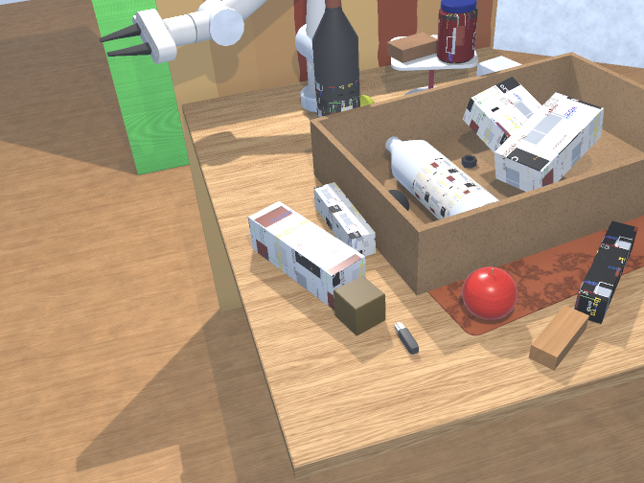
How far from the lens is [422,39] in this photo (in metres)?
1.444

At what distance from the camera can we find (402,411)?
84.6cm

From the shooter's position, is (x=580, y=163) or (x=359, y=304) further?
(x=580, y=163)

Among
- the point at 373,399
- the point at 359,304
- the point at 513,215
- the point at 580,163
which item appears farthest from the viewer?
the point at 580,163

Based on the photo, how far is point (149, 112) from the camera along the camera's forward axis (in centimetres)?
258.8

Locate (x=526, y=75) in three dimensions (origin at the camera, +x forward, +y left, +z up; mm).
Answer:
(1378, -422, 343)

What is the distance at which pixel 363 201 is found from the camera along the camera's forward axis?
3.625 ft

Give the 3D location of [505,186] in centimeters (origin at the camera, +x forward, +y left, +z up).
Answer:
(123.1, -33.8, 10.2)

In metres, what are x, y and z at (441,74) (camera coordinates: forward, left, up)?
(1.658, -0.297, 0.416)

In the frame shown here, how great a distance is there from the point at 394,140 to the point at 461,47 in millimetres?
272

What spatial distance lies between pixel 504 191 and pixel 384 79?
22.34 inches

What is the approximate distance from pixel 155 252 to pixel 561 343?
5.498ft

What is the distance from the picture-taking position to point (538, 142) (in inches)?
42.55

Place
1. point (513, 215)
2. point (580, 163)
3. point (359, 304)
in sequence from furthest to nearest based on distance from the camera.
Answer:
point (580, 163) → point (513, 215) → point (359, 304)

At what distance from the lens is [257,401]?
69.00 inches

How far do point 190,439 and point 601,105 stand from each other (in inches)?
48.30

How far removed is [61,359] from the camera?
1914 millimetres

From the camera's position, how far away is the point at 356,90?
130.0 cm

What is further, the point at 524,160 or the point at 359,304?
the point at 524,160

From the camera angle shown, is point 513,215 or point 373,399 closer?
point 373,399

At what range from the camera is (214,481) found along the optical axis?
1.568 metres

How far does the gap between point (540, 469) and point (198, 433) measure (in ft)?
2.721

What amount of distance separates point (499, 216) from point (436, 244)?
0.355ft
